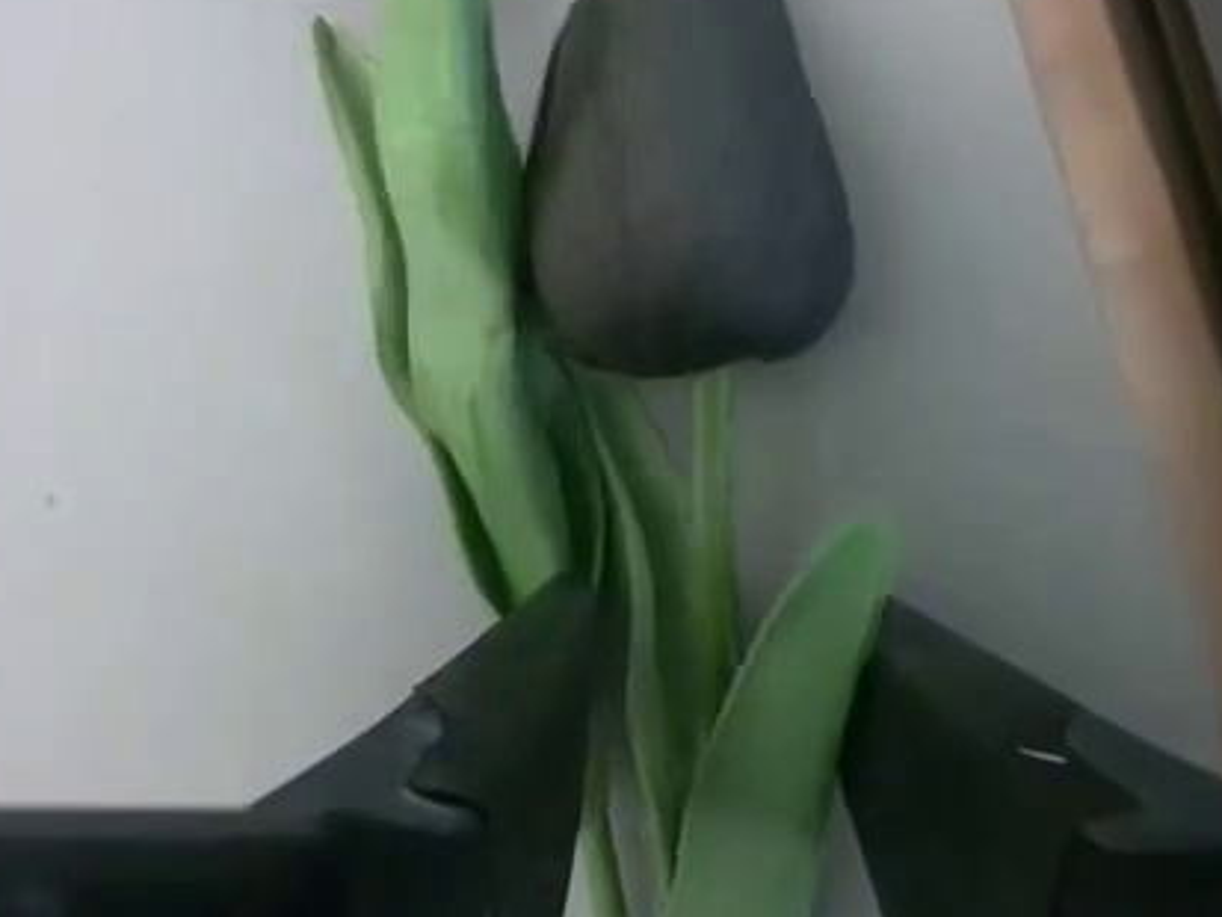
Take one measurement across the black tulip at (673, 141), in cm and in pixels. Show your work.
Actual size ~ 2.8 cm
Endpoints: (534, 141), (826, 141)
Apparent size = 826 - 534 = 292 px
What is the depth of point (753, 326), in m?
0.09
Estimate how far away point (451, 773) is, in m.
0.06
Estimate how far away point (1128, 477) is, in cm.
9.2
